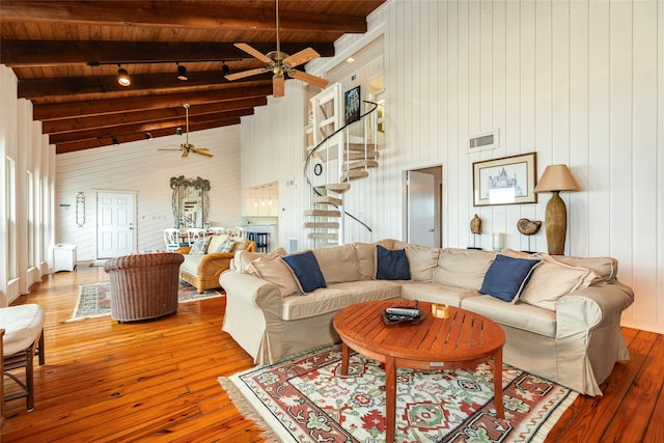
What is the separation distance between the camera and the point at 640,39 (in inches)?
116

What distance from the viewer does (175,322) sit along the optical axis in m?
3.55

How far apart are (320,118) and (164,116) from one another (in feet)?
14.1

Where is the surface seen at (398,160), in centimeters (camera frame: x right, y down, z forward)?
(119, -109, 531)

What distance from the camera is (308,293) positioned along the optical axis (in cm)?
284

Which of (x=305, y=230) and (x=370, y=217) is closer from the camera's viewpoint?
(x=370, y=217)

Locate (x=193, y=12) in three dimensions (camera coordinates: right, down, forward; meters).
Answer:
(-1.91, -2.87, 4.12)

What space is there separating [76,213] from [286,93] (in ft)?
21.8

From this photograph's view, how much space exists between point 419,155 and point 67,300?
19.4ft

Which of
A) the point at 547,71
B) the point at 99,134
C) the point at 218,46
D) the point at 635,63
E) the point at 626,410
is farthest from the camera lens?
the point at 99,134

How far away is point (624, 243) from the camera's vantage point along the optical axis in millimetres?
3107

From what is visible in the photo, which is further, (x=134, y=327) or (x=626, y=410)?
(x=134, y=327)

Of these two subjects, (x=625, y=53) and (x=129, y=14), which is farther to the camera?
(x=129, y=14)

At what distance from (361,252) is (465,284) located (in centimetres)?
120

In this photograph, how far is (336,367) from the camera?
2.36m

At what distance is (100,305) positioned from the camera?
424 cm

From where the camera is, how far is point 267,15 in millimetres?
4695

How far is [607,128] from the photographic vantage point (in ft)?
10.4

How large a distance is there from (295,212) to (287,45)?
12.8 ft

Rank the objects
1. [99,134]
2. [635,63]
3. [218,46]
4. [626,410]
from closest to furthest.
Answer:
[626,410] → [635,63] → [218,46] → [99,134]

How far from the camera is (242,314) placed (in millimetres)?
2754

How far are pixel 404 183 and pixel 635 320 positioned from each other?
3.32 meters

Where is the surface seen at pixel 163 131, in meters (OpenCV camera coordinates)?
(-5.15, -2.76, 9.12)
